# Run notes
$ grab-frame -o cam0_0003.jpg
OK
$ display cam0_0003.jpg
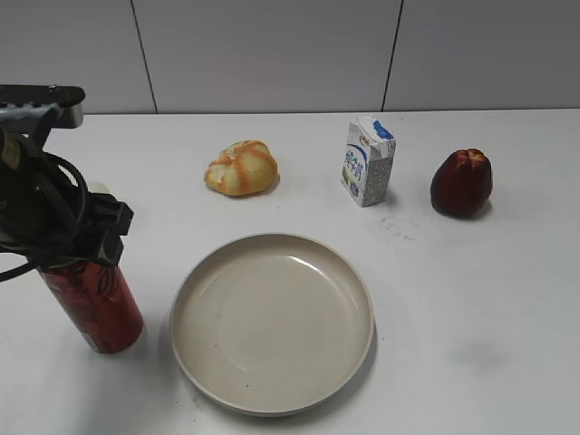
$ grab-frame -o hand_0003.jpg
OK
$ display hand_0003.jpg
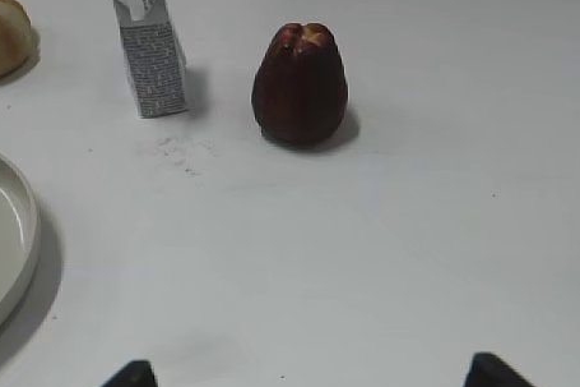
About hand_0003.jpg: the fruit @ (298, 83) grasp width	74mm.
